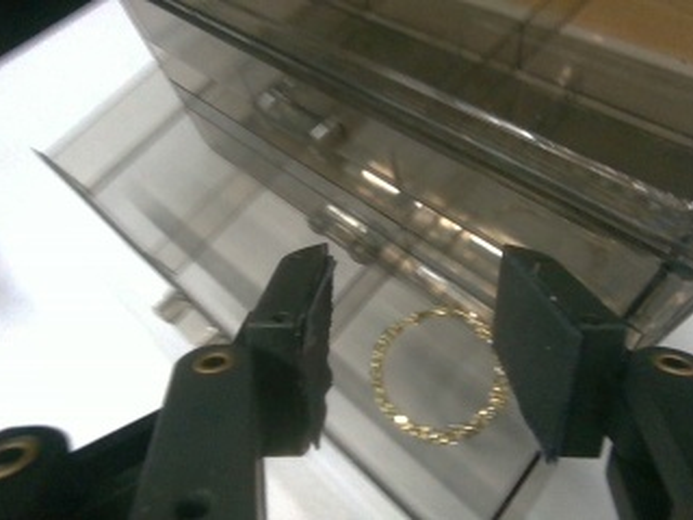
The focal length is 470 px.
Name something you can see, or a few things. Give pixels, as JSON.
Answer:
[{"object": "thin gold ring", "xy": [440, 375]}]

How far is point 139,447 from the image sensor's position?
0.07 metres

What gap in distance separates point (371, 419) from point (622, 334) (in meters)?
0.13

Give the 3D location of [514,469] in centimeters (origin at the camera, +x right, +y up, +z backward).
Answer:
(6.0, -7.5, -16.5)

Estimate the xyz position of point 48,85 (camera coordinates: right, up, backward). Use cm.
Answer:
(-21.3, 12.5, -34.5)

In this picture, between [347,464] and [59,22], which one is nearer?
[347,464]

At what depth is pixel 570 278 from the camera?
0.275 ft

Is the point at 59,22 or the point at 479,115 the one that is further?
the point at 59,22

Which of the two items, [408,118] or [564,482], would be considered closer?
[408,118]

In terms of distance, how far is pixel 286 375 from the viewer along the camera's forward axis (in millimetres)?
75

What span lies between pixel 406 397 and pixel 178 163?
188 mm

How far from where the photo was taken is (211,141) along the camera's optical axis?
26.4cm

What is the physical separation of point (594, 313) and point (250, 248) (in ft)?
0.62

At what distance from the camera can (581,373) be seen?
0.07 m

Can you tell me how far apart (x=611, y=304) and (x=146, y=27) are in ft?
0.68

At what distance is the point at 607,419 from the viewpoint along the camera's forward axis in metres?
0.07

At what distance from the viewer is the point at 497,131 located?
0.364ft

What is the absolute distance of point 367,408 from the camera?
0.19 m
